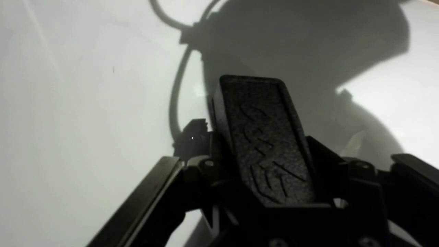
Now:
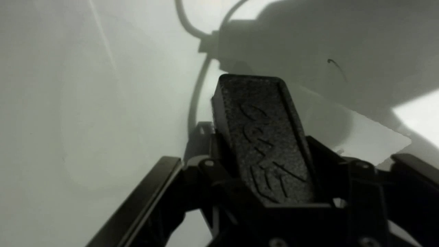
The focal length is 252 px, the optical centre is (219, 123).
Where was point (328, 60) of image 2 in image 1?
hidden
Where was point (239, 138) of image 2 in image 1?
moved
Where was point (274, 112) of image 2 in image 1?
moved
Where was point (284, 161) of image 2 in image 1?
moved
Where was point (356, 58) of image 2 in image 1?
hidden
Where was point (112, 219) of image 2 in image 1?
on the gripper
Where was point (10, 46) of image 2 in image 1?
out of view
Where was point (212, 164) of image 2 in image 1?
on the gripper
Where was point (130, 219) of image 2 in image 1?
on the gripper
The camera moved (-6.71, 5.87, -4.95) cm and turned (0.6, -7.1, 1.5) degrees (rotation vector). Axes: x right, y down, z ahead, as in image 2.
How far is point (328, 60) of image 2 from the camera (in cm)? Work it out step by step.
In image 1: hidden, so can't triangulate
Depth by eye ≈ 24.7 cm
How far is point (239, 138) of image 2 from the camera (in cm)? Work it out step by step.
In image 1: it moved, so can't triangulate
Depth by eye ≈ 13.9 cm
